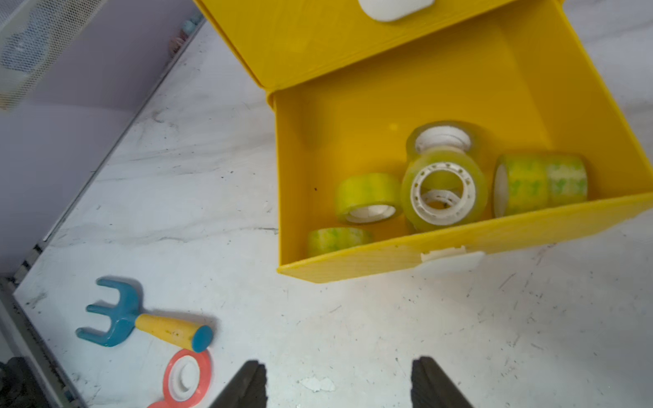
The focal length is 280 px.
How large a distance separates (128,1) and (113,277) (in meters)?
0.476

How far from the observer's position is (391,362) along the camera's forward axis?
0.787 feet

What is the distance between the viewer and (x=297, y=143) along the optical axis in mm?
226

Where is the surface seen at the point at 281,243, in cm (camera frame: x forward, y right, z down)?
(16.5, -2.6, 2.2)

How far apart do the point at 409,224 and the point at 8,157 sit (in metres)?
0.650

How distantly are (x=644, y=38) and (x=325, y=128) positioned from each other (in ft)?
1.089

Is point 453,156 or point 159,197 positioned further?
point 159,197

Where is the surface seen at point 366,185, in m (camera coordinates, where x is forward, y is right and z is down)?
(0.176, 0.026, -0.011)

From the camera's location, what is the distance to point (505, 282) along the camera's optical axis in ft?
0.767

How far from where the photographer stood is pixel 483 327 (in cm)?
22.7

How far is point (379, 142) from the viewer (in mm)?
231

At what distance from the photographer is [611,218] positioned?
13.1 centimetres

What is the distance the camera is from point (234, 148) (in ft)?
1.341

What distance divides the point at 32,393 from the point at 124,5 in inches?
23.22

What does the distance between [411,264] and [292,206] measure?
0.281 feet

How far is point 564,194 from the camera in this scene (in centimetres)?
14.3

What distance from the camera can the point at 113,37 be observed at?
541 mm

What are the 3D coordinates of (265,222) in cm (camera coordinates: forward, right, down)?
(34.2, -7.4, 2.1)

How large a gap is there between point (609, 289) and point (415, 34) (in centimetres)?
23.4

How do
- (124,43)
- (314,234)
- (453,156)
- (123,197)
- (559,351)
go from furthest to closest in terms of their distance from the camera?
1. (124,43)
2. (123,197)
3. (559,351)
4. (314,234)
5. (453,156)

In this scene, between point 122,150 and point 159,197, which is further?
point 122,150

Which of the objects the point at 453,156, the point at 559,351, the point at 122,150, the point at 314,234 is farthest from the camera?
the point at 122,150
